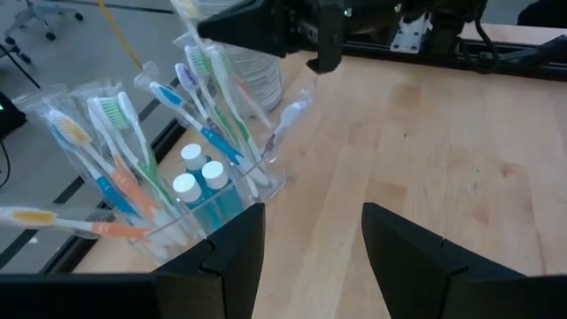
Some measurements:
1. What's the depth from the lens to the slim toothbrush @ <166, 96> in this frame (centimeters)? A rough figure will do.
27 cm
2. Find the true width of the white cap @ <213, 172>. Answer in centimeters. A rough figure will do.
2 cm
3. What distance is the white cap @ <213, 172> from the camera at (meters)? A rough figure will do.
0.29 m
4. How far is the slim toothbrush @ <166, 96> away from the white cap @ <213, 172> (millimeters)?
85 mm
